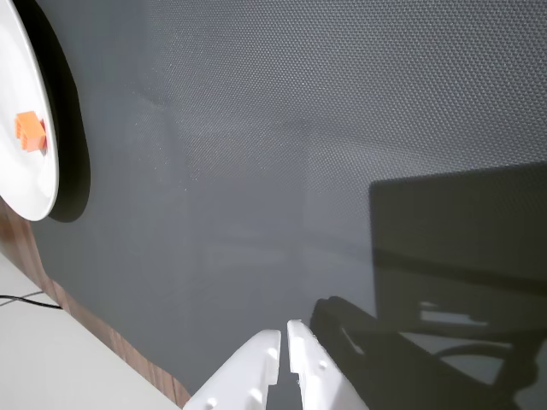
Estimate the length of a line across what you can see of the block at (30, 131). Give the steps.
Actual size ~ 2.7 cm
Edges: (27, 112), (33, 150)
Size in the image = sqrt((33 - 27)**2 + (150 - 112)**2) = 38 px
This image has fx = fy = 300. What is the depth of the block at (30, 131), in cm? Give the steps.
Depth = focal length * actual size / size in the image = 300 * 2.7 / 38 = 21.3 cm
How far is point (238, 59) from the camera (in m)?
0.118
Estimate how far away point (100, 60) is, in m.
0.170
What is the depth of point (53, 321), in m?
0.376
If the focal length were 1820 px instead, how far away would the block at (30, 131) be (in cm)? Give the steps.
Depth = focal length * actual size / size in the image = 1820 * 2.7 / 38 = 129.3 cm
